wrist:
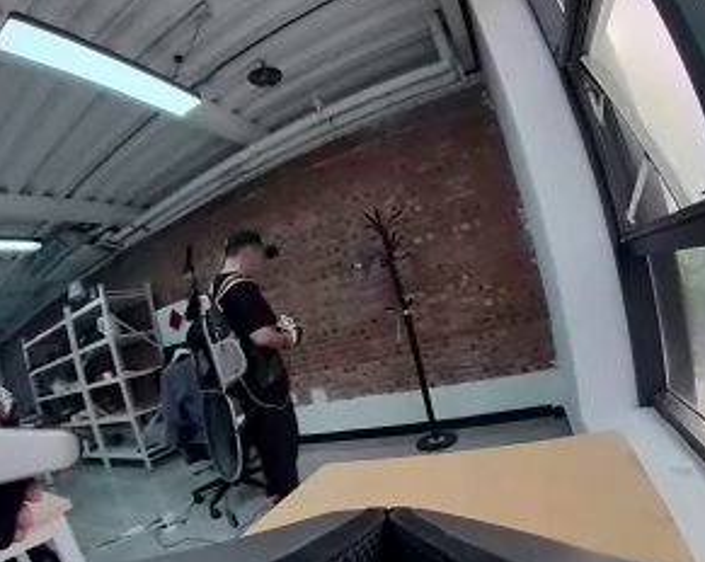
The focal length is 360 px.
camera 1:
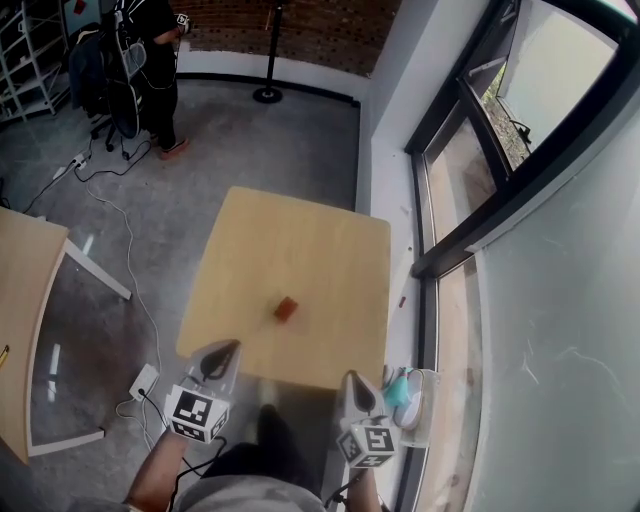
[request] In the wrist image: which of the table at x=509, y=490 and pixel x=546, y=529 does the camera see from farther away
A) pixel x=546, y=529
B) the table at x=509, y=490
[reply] B)
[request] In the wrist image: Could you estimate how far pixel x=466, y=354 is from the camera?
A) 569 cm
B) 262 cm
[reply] B)
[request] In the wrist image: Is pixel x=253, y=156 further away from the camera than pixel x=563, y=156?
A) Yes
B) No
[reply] A)
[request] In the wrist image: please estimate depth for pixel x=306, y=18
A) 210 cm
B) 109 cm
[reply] A)
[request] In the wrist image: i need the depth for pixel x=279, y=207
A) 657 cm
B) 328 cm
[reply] B)
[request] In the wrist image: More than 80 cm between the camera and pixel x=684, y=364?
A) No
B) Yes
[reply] B)
